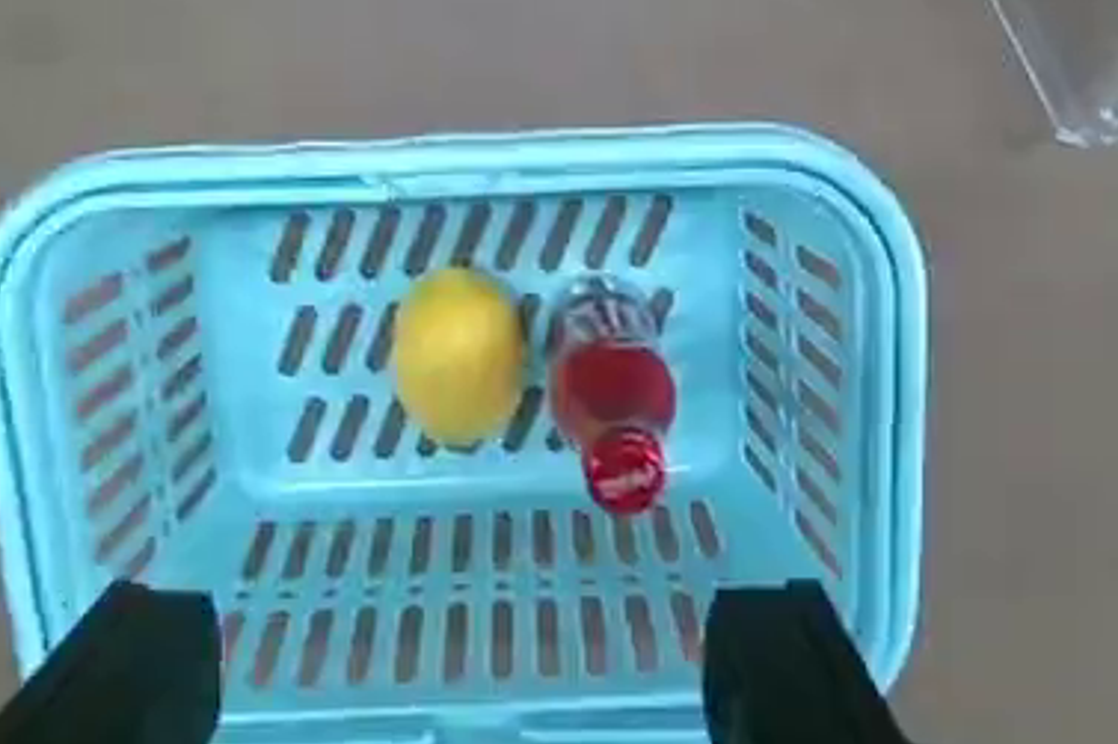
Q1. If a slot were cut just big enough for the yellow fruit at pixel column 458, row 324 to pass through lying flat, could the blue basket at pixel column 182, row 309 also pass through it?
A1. No

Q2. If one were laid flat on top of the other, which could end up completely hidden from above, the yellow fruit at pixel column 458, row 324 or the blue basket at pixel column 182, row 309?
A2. The yellow fruit

